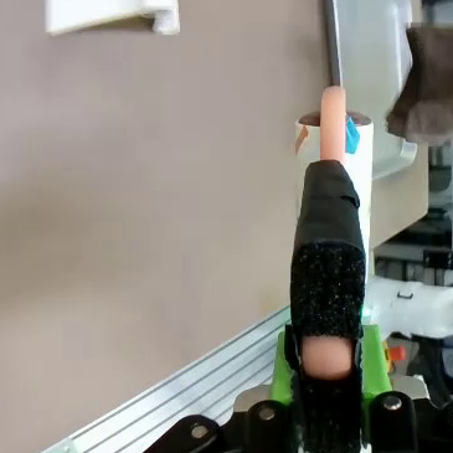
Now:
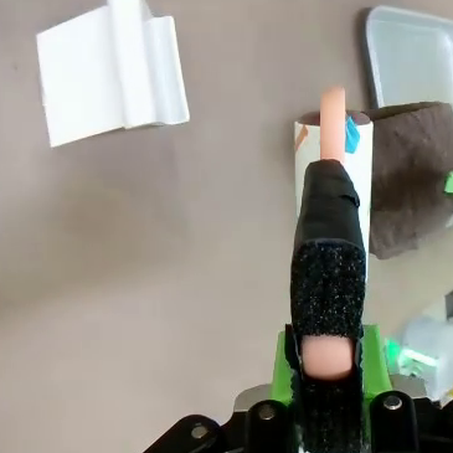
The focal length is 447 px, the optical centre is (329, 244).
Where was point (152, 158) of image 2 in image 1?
[140, 62]
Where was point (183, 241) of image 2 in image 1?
[160, 149]
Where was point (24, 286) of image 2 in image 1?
[3, 175]
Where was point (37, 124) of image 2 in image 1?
[38, 11]
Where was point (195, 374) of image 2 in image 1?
[163, 290]
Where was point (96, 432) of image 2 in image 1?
[62, 349]
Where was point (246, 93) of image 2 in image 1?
[226, 19]
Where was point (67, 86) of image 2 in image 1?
out of view
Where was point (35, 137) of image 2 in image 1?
[34, 23]
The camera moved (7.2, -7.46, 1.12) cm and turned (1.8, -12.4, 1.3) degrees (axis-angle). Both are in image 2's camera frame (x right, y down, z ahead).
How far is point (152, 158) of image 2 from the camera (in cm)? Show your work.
Same point in image 1: (140, 62)
Lens distortion: too large to triangulate
Estimated depth: about 40.2 cm
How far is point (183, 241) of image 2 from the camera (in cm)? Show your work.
Same point in image 1: (160, 149)
Lens distortion: too large to triangulate
Estimated depth: about 43.5 cm
